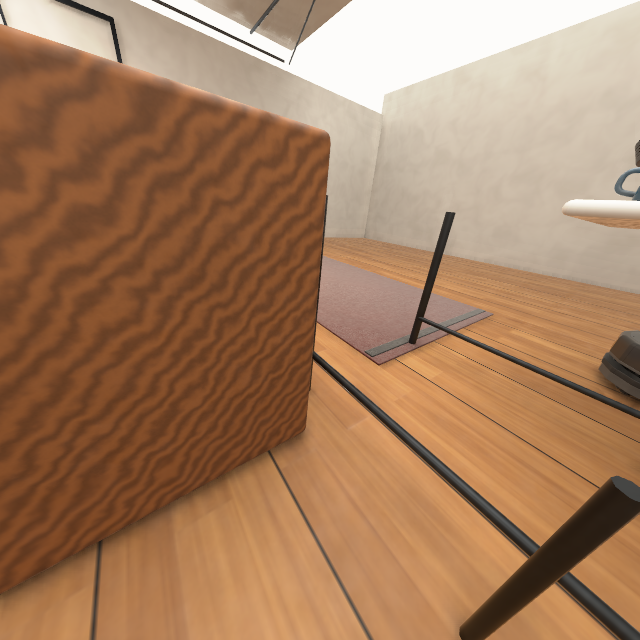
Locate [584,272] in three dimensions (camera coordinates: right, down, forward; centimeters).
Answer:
(402.7, -72.3, 358.2)

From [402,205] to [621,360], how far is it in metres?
5.56

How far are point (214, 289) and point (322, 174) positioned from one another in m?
0.30

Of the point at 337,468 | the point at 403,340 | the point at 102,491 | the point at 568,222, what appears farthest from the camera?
the point at 568,222

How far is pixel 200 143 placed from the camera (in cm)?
33.7

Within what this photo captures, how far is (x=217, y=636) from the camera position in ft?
1.34

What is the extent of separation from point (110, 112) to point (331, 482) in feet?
2.76

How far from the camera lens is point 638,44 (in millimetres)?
2878

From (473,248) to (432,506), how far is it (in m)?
5.31

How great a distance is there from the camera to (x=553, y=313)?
2.16 metres

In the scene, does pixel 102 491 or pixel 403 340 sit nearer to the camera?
pixel 102 491

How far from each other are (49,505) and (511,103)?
6.35 meters

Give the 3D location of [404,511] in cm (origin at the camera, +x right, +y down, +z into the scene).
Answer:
(21.8, 49.4, 60.7)

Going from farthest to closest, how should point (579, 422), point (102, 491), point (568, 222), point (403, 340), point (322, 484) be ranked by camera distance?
1. point (568, 222)
2. point (403, 340)
3. point (579, 422)
4. point (322, 484)
5. point (102, 491)

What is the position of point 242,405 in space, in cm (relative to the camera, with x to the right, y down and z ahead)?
(-19.1, 21.0, 57.9)

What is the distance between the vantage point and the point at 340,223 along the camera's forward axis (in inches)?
246.38

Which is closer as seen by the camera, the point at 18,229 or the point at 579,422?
the point at 18,229

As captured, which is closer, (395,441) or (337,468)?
(337,468)

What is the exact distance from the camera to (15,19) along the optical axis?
8.561 ft

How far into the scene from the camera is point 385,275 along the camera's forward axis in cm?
292.1

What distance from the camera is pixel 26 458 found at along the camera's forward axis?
364 millimetres

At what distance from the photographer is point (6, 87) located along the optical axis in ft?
0.77

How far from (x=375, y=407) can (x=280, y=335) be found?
0.34m
